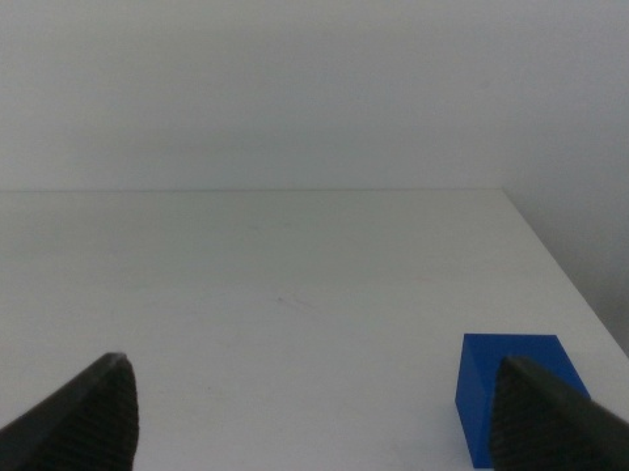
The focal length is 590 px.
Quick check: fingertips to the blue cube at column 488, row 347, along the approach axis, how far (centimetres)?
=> 17.7
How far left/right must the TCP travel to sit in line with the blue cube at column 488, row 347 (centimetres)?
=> right 10.1
